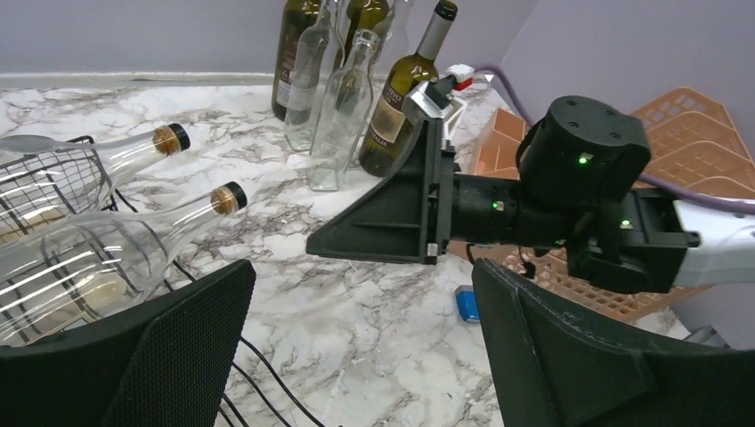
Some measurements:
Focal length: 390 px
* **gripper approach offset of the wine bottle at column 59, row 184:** 0.174 metres
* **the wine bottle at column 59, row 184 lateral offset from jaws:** Left: 0.292 metres
